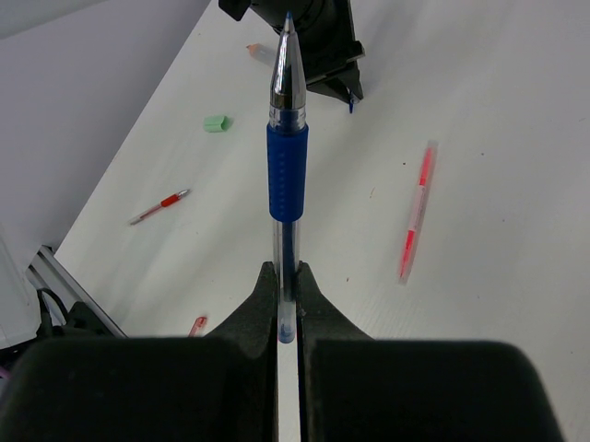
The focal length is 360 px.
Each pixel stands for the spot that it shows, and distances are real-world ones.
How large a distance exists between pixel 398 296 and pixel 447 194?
0.360ft

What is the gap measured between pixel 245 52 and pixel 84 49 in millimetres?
300

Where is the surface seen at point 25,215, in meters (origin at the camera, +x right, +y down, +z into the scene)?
(-0.497, -0.011, 0.660)

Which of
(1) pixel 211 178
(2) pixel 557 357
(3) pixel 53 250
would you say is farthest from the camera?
(3) pixel 53 250

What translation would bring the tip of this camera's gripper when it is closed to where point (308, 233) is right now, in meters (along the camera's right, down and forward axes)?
(0.019, -0.008, 0.261)

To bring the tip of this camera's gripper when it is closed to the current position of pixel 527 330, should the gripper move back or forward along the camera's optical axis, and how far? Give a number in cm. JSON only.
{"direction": "forward", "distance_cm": 13.0}

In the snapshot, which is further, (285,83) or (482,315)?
(482,315)

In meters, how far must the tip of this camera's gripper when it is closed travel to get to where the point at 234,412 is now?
0.105

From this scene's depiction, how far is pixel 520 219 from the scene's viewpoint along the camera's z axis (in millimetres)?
310

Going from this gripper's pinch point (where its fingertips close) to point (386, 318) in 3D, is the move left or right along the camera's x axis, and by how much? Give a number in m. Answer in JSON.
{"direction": "right", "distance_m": 0.089}

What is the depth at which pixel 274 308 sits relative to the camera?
3.92 inches

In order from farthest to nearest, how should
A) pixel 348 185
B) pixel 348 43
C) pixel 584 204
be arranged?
pixel 348 185, pixel 348 43, pixel 584 204

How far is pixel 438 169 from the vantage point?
14.27 inches

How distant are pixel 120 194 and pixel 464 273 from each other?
55.8 centimetres

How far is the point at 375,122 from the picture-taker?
421mm

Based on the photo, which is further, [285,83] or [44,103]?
[44,103]

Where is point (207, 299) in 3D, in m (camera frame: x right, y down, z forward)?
(-0.106, 0.097, 0.447)

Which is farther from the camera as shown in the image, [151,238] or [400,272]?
[151,238]

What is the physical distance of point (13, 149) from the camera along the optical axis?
61.3cm

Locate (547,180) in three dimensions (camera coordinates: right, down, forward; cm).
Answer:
(22.1, -3.6, 31.1)

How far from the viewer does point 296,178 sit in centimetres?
9.4

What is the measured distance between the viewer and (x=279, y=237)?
0.112 m

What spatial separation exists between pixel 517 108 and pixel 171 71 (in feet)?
1.984

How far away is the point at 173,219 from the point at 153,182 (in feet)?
0.329

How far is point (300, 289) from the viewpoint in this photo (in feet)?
0.375

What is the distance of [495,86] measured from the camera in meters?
0.365

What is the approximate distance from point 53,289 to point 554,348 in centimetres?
70.7
